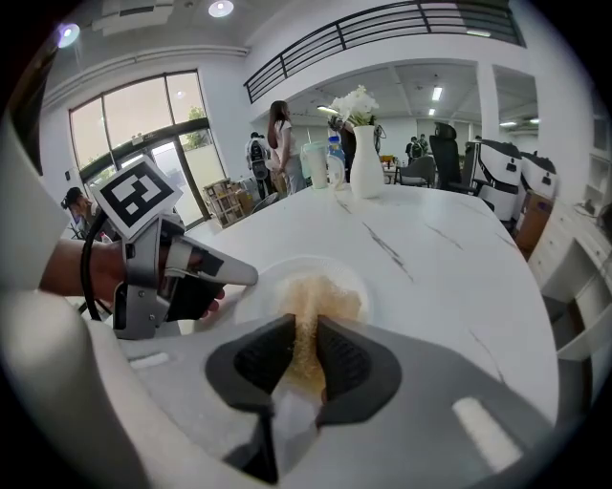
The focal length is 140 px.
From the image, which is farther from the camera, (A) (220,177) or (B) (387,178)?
(A) (220,177)

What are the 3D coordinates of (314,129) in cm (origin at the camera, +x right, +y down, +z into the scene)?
(25.5, -419.9, 446.6)

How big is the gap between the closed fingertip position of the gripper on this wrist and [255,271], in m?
0.09

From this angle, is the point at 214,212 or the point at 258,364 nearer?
the point at 258,364

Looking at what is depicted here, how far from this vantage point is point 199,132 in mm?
2708

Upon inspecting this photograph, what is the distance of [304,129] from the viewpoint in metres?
4.27

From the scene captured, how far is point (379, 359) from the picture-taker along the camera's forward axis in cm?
4.7

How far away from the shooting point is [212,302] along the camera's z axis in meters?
0.16

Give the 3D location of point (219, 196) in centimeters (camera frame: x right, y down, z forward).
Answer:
(-176.7, -96.0, 257.0)

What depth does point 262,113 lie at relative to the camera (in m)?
2.99

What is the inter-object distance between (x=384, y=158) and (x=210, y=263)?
6648 millimetres

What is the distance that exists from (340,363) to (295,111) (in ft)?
17.65

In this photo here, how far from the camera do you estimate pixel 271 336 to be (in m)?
0.08

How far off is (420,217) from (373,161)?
196 mm

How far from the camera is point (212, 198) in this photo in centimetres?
249.2

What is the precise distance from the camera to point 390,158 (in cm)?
468.1

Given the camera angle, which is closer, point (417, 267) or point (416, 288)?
point (416, 288)

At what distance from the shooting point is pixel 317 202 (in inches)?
17.53

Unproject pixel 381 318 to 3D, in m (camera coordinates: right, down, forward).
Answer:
(0.074, 0.075, 0.127)

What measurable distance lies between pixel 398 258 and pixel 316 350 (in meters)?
0.17

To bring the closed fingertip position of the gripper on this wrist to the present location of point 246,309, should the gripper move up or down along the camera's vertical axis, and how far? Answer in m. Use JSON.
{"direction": "down", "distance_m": 0.028}

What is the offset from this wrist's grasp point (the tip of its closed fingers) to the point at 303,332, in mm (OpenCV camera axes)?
(4, 16, -6)

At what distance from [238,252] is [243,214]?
10.262 feet

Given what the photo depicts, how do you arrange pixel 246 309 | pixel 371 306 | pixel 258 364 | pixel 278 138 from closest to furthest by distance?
pixel 258 364, pixel 371 306, pixel 246 309, pixel 278 138

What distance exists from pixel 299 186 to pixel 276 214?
4.341 feet

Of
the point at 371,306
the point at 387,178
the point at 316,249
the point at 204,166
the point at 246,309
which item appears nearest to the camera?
the point at 371,306

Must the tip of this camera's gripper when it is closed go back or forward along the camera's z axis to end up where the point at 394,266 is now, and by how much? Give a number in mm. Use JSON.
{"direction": "forward", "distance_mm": 70}
